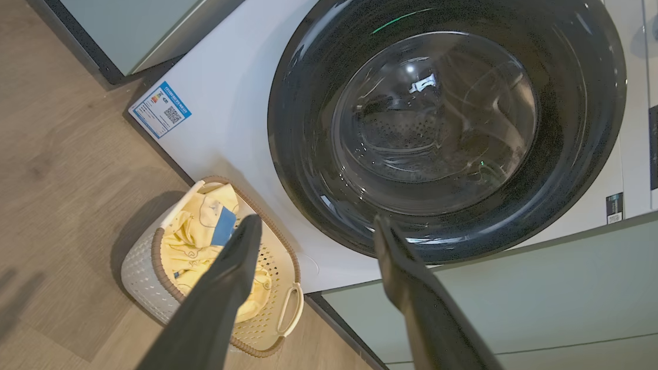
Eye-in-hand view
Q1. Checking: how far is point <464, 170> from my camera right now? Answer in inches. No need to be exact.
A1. 19

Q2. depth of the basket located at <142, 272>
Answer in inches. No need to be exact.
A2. 16

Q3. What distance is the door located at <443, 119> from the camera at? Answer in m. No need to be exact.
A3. 0.46

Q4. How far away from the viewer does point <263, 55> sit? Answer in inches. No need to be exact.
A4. 17

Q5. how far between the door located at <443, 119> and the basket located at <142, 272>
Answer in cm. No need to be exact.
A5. 50

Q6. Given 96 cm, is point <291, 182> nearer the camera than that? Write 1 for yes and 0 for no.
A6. 1

